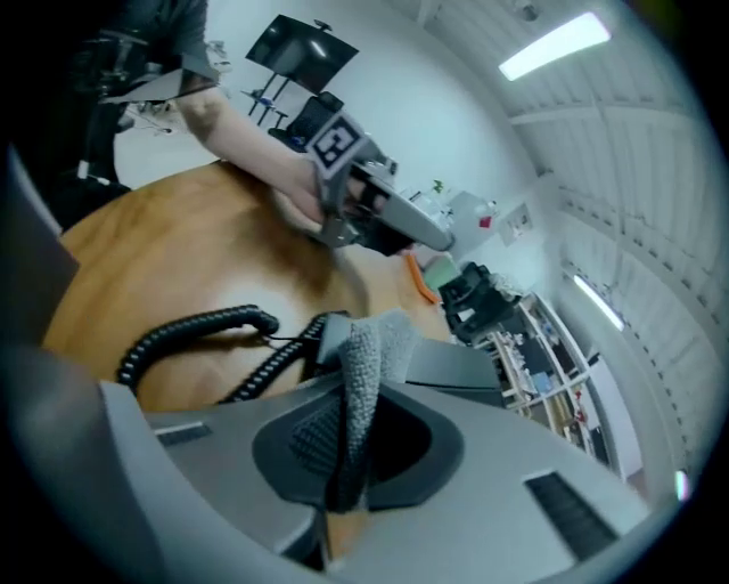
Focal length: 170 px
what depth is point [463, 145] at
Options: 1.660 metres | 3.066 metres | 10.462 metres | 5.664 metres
1.660 metres

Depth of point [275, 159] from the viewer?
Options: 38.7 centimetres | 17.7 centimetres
17.7 centimetres

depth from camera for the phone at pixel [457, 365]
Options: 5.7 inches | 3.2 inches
5.7 inches

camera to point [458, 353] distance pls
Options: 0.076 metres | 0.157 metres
0.157 metres

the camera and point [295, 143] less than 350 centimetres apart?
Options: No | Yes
Yes

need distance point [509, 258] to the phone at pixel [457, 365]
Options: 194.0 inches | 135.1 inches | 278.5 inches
135.1 inches

